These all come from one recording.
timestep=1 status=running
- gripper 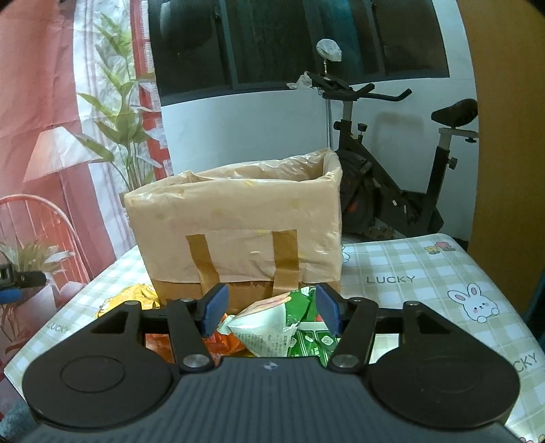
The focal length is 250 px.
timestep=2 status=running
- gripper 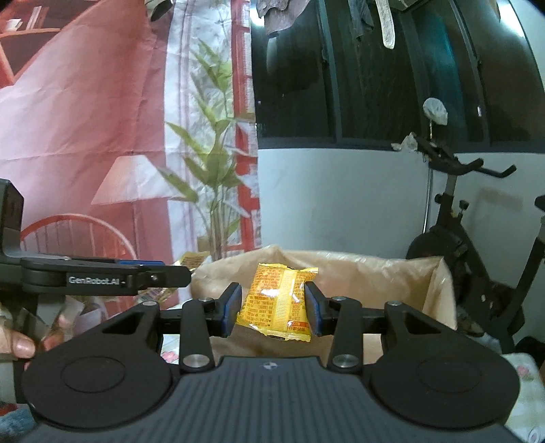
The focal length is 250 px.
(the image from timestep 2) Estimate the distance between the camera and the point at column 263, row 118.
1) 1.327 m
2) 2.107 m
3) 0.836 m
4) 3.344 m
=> 1) 1.327 m
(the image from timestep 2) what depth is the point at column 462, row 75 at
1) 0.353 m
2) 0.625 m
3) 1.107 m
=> 3) 1.107 m
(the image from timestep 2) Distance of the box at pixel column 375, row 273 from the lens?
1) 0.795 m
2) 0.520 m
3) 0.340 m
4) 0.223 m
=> 3) 0.340 m
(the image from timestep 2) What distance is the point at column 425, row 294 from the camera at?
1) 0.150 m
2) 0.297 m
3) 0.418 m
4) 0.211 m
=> 2) 0.297 m
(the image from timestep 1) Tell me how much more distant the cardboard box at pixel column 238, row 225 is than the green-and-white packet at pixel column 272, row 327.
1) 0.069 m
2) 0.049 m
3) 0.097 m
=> 1) 0.069 m
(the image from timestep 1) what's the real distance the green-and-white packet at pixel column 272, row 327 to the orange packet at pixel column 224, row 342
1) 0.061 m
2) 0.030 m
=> 1) 0.061 m
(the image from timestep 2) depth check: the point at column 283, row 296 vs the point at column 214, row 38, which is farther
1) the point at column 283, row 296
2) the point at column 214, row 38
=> 2) the point at column 214, row 38
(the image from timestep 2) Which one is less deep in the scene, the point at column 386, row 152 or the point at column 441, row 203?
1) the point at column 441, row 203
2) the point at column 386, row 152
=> 1) the point at column 441, row 203
